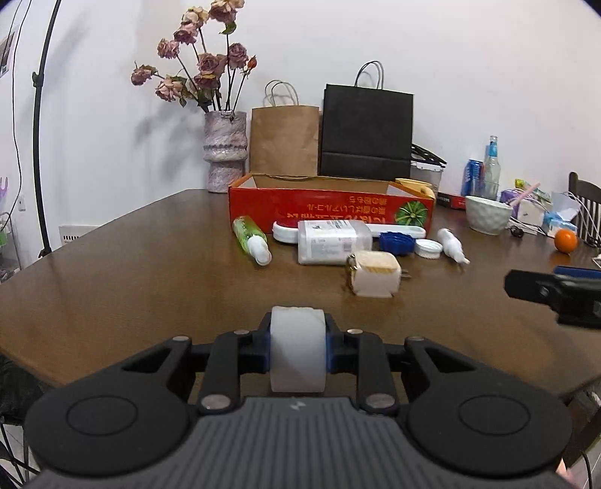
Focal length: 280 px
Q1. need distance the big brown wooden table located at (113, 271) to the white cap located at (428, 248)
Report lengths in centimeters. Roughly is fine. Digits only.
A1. 40

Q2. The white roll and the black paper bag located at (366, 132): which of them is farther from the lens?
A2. black paper bag

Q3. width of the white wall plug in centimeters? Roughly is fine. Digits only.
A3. 5

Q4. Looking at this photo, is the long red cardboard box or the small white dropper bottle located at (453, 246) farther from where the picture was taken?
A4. long red cardboard box

